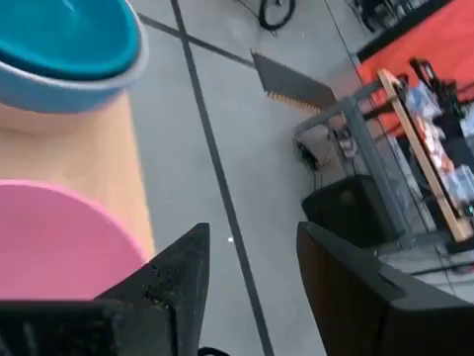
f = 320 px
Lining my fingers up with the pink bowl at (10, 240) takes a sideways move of 132 mm to the left.
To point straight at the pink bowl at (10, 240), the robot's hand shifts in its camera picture down.
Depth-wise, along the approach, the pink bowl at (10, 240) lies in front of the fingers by 62 mm.
